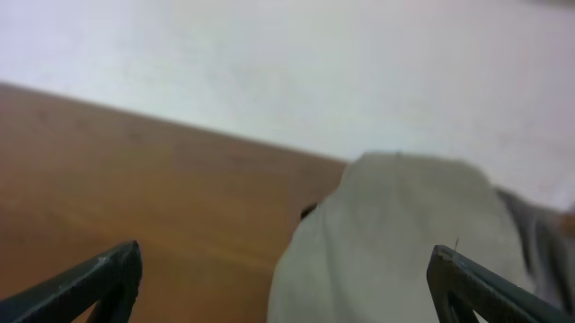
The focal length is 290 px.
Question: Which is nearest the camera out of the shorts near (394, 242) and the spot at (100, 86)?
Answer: the shorts near (394, 242)

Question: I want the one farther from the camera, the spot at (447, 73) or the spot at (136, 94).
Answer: the spot at (136, 94)

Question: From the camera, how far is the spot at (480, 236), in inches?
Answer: approx. 14 inches

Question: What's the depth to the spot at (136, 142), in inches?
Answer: approx. 21 inches

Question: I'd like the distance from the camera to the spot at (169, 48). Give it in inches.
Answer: approx. 23 inches

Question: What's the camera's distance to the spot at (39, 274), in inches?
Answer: approx. 11 inches

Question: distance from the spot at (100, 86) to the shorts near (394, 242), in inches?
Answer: approx. 26 inches

